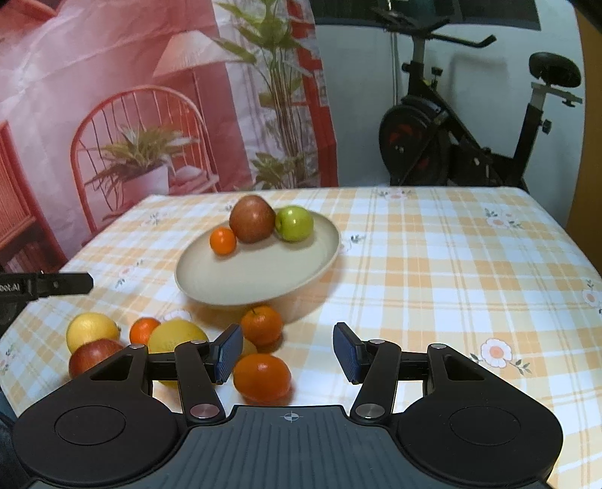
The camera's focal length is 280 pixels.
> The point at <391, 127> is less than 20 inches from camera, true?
no
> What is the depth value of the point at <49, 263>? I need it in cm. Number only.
59.0
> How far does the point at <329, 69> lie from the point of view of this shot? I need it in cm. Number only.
117.7
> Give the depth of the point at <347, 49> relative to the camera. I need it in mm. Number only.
1143
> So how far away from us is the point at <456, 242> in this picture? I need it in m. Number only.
0.299
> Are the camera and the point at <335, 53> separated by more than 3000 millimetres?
no
